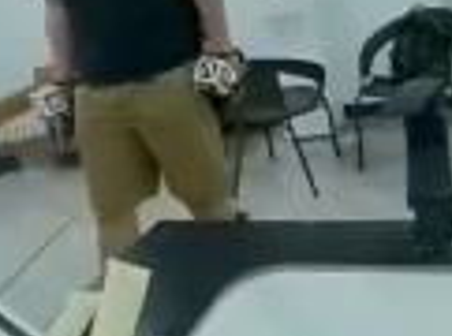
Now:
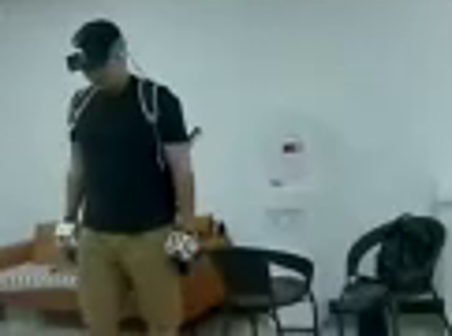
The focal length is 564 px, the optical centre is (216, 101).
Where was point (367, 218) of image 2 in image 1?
[378, 14]
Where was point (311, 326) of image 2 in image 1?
[328, 133]
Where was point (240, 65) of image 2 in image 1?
out of view
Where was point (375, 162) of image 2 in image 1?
out of view
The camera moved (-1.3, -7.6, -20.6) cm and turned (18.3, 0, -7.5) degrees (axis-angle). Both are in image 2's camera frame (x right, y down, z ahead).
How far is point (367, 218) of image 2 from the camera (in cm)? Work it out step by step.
Match in image 1: (378, 14)
Lens distortion: too large to triangulate
Depth ≈ 329.6 cm
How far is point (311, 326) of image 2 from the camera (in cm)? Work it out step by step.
Match in image 1: (328, 133)
Lens distortion: too large to triangulate
Depth ≈ 316.0 cm
